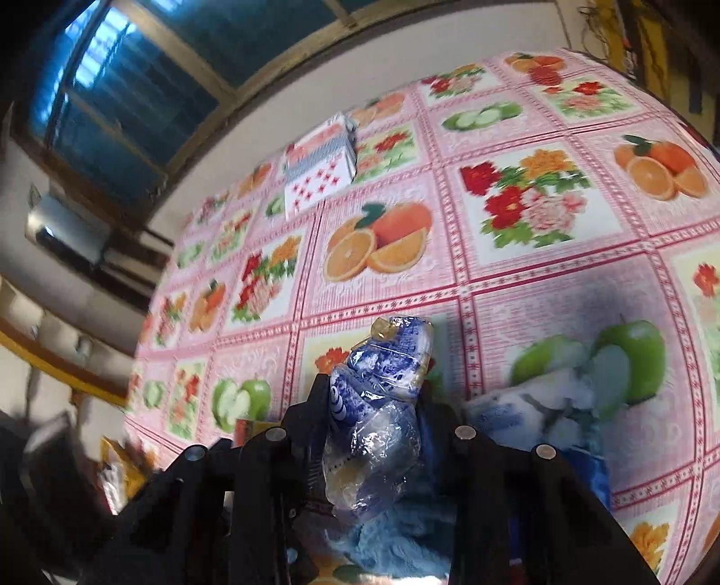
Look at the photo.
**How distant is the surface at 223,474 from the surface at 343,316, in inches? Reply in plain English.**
The segment joining the surface at 343,316 and the surface at 223,474 has a length of 5 inches.

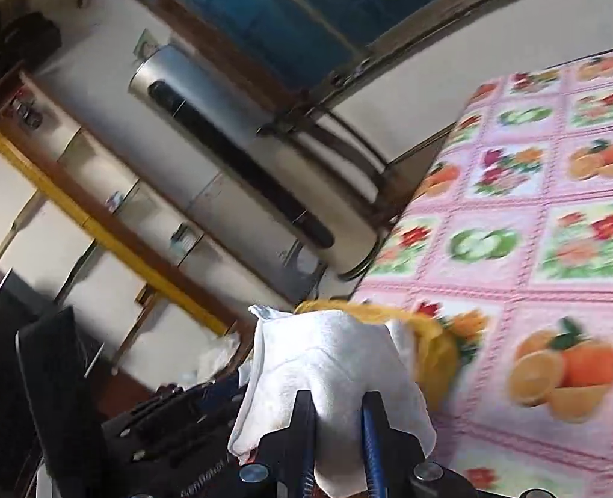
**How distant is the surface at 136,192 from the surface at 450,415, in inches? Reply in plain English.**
The segment joining the surface at 450,415 and the surface at 136,192 has a length of 83 inches.

